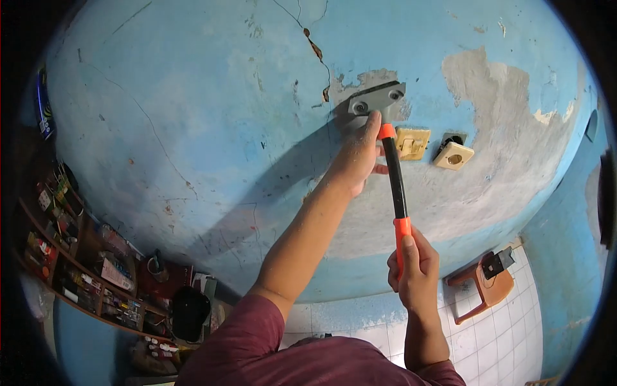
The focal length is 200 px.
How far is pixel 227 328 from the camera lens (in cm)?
21.6

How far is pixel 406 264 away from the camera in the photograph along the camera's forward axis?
23.8 cm

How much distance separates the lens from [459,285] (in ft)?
4.450

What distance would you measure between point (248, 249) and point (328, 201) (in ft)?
1.565

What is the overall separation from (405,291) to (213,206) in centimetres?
46.4

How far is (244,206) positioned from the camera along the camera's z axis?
476mm

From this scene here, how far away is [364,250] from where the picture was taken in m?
0.690

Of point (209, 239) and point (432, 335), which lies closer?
point (432, 335)

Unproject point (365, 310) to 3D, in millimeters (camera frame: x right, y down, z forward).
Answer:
(428, 898, 1377)

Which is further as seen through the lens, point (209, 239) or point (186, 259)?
point (186, 259)

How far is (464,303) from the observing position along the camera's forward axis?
127.3 centimetres

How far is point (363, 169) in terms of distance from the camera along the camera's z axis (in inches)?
10.12

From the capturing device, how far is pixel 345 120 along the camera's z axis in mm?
315

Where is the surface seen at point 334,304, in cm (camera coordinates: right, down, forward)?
(18.0, 83.2, 140.8)

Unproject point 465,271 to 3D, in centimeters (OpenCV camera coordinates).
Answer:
(146.7, 69.2, 137.1)

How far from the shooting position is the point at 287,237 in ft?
1.031

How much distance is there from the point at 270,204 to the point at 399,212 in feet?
1.016

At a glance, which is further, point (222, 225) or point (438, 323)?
point (222, 225)

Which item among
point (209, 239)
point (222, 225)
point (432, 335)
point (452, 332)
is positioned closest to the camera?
point (432, 335)

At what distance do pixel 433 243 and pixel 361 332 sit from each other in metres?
0.980

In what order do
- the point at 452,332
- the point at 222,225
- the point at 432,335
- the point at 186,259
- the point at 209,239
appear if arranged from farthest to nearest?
the point at 452,332, the point at 186,259, the point at 209,239, the point at 222,225, the point at 432,335

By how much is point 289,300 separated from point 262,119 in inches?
12.71

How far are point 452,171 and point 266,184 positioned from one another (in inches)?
18.49
